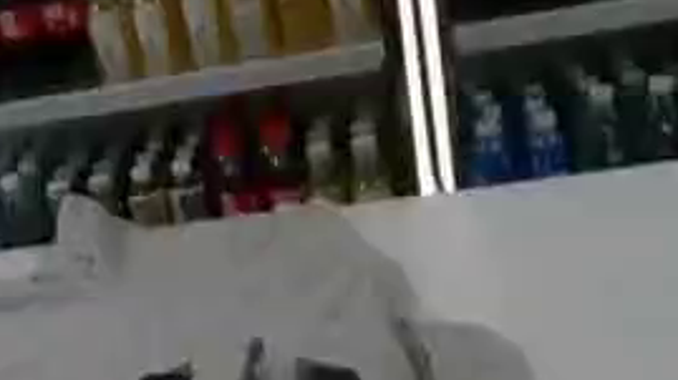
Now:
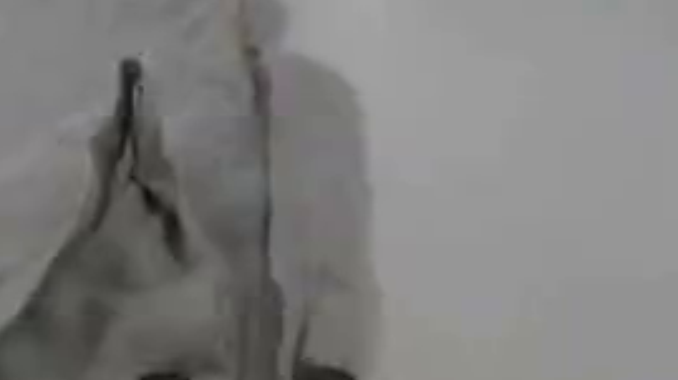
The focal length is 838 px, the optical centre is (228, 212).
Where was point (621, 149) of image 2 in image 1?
out of view
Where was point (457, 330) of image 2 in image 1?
out of view
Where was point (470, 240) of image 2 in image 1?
out of view
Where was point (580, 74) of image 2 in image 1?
out of view
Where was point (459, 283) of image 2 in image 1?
out of view
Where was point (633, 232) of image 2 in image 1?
out of view
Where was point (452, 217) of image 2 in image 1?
out of view
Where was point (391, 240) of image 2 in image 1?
out of view
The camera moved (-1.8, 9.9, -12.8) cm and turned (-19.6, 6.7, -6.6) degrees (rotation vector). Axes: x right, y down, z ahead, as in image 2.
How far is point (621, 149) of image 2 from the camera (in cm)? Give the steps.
Match in image 1: out of view, so can't triangulate
Estimated depth ≈ 34.5 cm
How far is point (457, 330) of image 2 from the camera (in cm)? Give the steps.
Match in image 1: out of view, so can't triangulate
Estimated depth ≈ 27.7 cm
